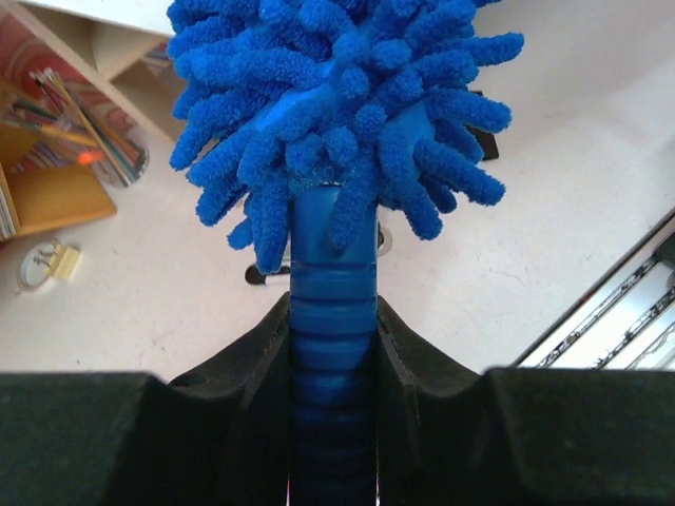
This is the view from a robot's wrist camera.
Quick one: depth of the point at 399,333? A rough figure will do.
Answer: 104 millimeters.
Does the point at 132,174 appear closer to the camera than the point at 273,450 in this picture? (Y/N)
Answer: N.
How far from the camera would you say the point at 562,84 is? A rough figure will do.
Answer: 482 millimeters.
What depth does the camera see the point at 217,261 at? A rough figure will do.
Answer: 558 millimeters.
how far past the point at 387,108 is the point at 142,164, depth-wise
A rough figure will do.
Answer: 582 millimeters.
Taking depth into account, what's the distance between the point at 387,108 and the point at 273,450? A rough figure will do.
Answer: 81 millimeters.
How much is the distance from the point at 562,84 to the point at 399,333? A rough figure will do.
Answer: 502 millimeters.
